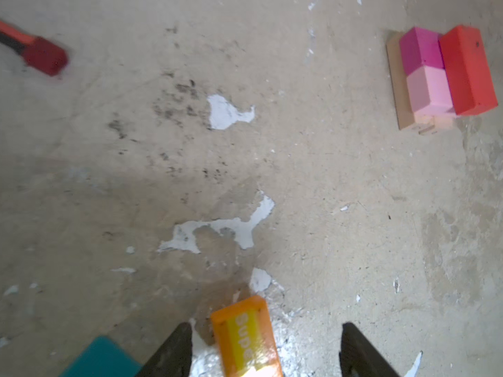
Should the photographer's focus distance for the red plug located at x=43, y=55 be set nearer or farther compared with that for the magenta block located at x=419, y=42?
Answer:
nearer
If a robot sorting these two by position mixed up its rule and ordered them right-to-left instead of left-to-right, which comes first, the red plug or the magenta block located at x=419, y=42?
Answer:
the magenta block
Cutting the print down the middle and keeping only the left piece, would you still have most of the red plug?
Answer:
yes
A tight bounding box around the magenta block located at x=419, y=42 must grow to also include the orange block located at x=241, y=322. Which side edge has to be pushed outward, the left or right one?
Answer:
left
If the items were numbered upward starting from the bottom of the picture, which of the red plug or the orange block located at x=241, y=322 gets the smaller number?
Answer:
the orange block
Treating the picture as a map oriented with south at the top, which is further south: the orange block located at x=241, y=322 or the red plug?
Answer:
the red plug
